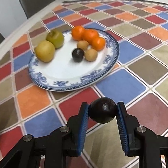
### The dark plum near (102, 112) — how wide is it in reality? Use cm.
approximately 2.8 centimetres

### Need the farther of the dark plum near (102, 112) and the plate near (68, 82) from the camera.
the plate

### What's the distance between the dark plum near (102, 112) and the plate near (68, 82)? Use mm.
approximately 134 millimetres

